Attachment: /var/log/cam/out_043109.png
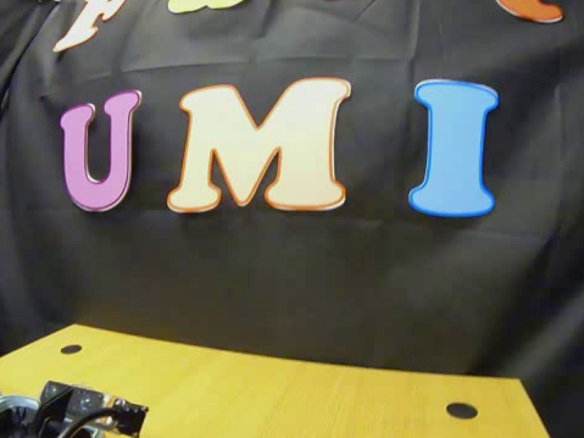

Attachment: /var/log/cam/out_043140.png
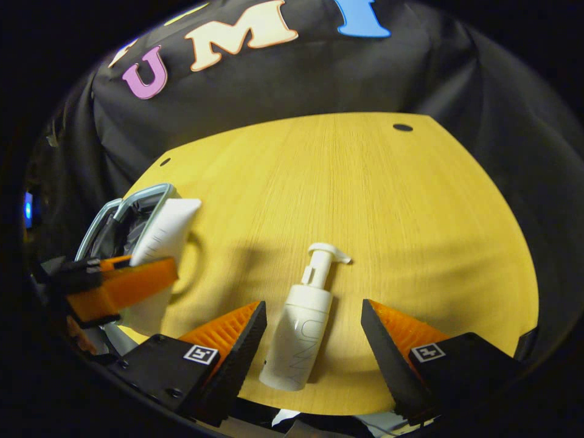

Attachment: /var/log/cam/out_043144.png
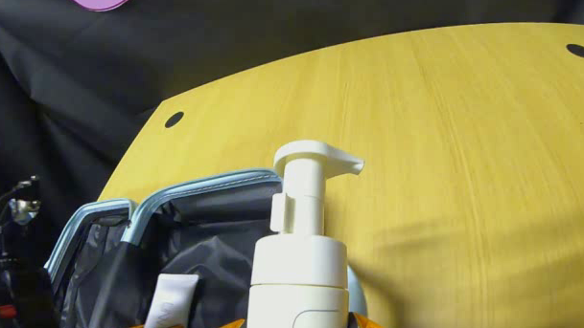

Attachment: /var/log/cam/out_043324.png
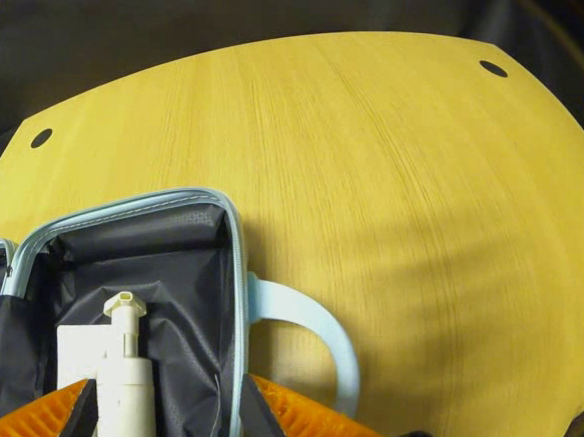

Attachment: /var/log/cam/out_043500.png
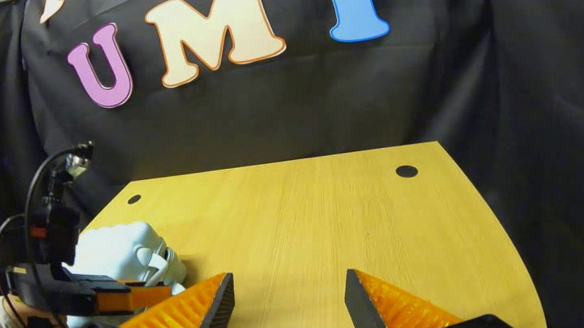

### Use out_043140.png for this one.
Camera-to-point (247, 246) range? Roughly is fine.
~29 cm

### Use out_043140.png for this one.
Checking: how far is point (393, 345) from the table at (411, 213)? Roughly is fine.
~23 cm

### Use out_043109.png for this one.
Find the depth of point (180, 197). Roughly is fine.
~84 cm

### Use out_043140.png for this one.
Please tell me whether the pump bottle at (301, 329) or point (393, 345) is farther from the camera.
the pump bottle at (301, 329)

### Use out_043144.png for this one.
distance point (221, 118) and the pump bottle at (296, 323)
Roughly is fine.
~55 cm

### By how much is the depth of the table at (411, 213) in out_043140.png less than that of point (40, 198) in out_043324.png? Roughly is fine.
13 cm

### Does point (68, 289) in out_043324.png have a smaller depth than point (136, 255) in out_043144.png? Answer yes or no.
yes

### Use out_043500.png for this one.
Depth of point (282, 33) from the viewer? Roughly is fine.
~63 cm

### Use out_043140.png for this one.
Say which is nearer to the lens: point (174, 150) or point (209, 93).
point (209, 93)

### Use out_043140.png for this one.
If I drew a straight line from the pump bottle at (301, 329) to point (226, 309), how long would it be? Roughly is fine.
~13 cm

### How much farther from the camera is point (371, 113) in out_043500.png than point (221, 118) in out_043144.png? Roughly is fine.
14 cm

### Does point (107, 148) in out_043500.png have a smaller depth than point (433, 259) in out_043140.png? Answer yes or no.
no

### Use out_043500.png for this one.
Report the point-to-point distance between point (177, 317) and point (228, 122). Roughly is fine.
~73 cm

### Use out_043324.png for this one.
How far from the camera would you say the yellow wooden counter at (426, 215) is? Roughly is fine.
~30 cm

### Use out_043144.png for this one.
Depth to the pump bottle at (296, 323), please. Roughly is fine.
~11 cm

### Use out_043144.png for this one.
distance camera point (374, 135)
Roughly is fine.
~40 cm

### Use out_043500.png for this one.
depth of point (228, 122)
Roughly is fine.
~77 cm

